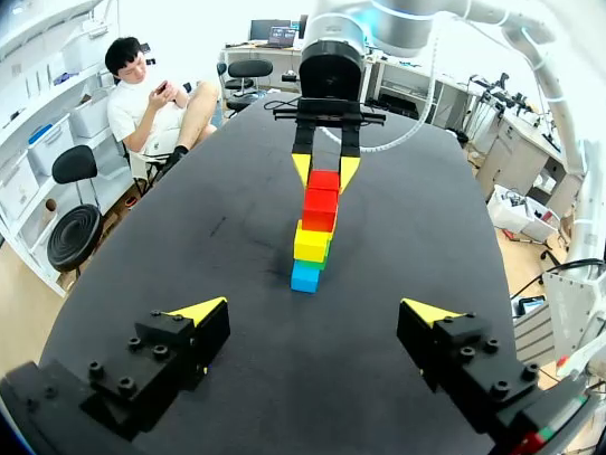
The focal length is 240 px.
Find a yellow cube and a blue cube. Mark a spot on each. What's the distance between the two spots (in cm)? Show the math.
Yellow cube: pixel (310, 244), depth: about 22.1 cm
Blue cube: pixel (305, 275), depth: about 26.1 cm
Difference across the image: about 4.1 cm
Depth difference = 26.1 - 22.1 = 4.0 cm
Distance = sqrt(difference across the image^2 + depth difference^2) = sqrt(4.1^2 + 4.0^2) = 5.7 cm
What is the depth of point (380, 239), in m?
0.35
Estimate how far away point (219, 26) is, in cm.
188.9
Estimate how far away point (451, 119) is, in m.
2.40
